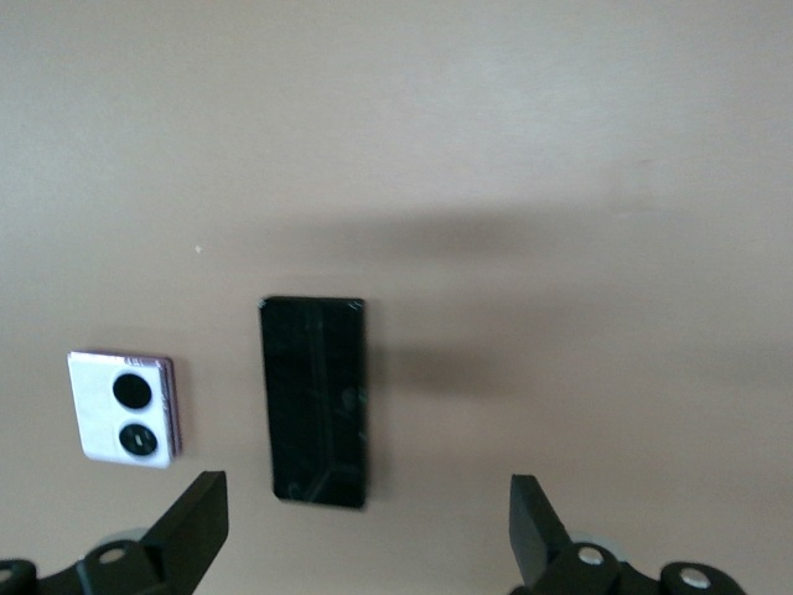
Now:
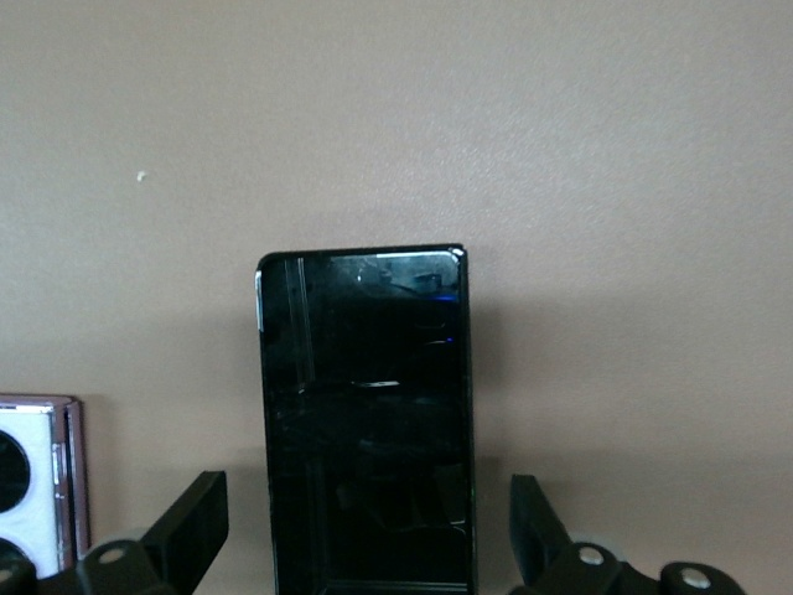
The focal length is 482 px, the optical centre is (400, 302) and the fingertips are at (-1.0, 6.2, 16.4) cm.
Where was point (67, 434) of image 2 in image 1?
[166, 379]
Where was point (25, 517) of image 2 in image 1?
[151, 415]
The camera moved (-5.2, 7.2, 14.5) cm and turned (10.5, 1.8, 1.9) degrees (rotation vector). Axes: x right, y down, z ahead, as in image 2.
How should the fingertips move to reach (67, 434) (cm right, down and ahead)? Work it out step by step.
In image 1: (166, 379)
Lens distortion: small
Without the rotation = (166, 379) rotated by (-10.5, -1.8, -1.9) degrees = (139, 484)
Disparity in x = 139 - 67 = 72 px
Pixels from centre = 139 - 400 = -261 px
Depth = (focal length * move right - pixels from centre * move ahead) / disparity = (482 * (-5.2) - (-261) * 14.5) / 72 = (-2506.4 - (-3784.5)) / 72 = 1278.1 / 72 = 17.8 cm
Right of the camera ~ -12.4 cm
Down from the camera ~ 5.0 cm
From the fingertips = (right, down, depth) - fingertips = (-12.4, 5.0, 17.8) - (-1.0, 6.2, 16.4) = (-11.4, -1.2, 1.4) cm
Is that point where the fingertips would close? no
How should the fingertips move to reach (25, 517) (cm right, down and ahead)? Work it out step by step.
In image 1: (151, 415)
Lens distortion: small
Without the rotation = (151, 415) rotated by (-10.5, -1.8, -1.9) degrees = (120, 526)
Disparity in x = 120 - 25 = 95 px
Pixels from centre = 120 - 400 = -280 px
Depth = (focal length * move right - pixels from centre * move ahead) / disparity = (482 * (-5.2) - (-280) * 14.5) / 95 = (-2506.4 - (-4060)) / 95 = 1553.6 / 95 = 16.4 cm
Right of the camera = (x - centre x) * depth / focal length = (25 - 400) * 16.4 / 482 = -12.8 cm
Down from the camera = (y - centre y) * depth / focal length = (517 - 302) * 16.4 / 482 = 7.3 cm
From the fingertips = (right, down, depth) - fingertips = (-12.8, 7.3, 16.4) - (-1.0, 6.2, 16.4) = (-11.8, 1.1, 0.0) cm
Is that point where the fingertips would close? no
